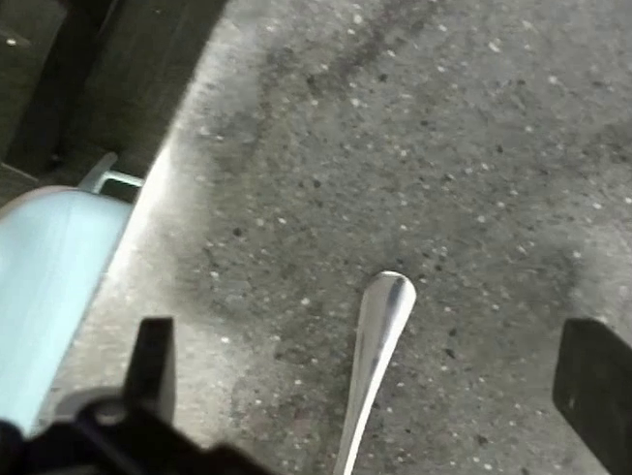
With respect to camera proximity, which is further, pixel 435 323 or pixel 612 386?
pixel 435 323

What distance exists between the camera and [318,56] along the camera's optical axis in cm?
29.8

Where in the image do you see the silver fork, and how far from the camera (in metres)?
(375, 355), 0.318 metres

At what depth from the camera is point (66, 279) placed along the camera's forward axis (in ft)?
2.370

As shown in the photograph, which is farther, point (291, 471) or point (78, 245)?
point (78, 245)

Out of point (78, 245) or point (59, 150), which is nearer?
point (78, 245)

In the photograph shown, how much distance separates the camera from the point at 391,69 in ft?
0.998

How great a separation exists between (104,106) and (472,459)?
41.86 inches

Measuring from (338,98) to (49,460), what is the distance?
222 mm

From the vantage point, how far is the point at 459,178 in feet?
1.039

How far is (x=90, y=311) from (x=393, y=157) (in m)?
0.145

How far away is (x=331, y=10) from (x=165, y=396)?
21.0 centimetres

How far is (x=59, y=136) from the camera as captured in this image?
3.873ft

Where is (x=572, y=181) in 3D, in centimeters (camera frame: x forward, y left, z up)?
(32.5, -11.0, 2.4)

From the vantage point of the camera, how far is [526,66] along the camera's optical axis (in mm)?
314

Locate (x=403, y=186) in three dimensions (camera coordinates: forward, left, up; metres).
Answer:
(0.313, -0.036, 0.022)

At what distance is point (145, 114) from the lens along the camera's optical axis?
125.3cm

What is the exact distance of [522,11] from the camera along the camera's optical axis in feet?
1.016
